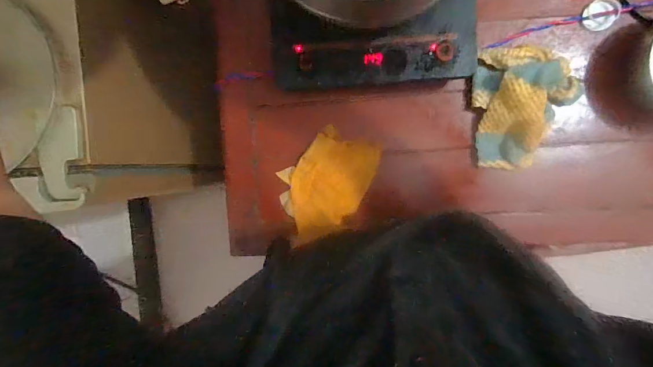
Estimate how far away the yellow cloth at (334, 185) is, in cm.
57.0
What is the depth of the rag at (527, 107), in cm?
52.4
